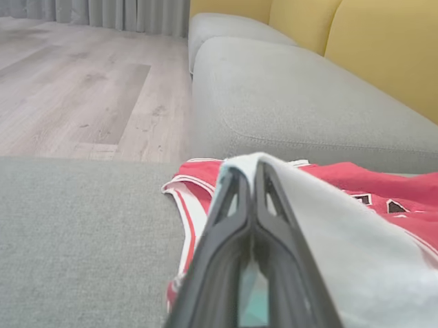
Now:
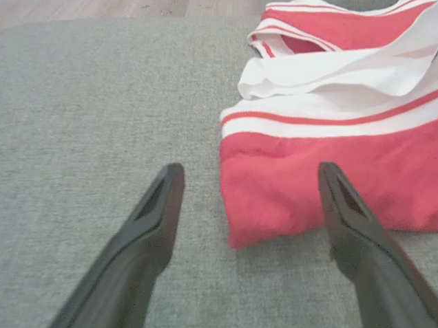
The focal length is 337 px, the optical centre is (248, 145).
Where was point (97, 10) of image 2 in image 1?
[35, 125]
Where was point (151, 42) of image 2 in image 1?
[78, 188]
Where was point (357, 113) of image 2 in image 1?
hidden
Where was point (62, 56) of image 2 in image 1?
[0, 197]
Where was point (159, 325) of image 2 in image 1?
out of view
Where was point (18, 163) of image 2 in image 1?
out of view
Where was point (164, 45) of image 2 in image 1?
[89, 192]
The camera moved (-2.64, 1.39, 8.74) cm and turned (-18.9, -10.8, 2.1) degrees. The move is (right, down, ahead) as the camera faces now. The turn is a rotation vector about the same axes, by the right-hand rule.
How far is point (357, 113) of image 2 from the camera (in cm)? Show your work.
Match in image 1: hidden, so can't triangulate
Estimated depth: about 15.5 cm
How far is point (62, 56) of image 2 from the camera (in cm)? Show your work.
Match in image 1: (0, 197)
Lens distortion: too large to triangulate
Estimated depth: about 24.0 cm
